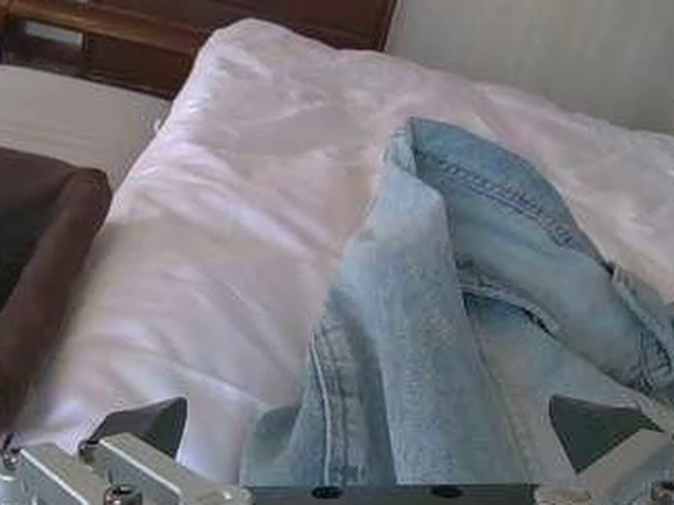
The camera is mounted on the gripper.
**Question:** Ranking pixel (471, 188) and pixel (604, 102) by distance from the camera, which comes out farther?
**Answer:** pixel (604, 102)

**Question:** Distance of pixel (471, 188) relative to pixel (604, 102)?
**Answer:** 11.8 ft

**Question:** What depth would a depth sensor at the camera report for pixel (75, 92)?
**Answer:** 5.1 ft

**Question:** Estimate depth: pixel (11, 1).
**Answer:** 5.4 ft

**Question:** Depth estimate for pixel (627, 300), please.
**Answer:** 1.7 ft

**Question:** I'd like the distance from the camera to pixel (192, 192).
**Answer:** 2.3 ft

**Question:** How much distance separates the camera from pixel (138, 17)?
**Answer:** 5.6 ft

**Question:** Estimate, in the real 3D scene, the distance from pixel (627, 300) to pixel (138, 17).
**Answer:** 4.7 ft

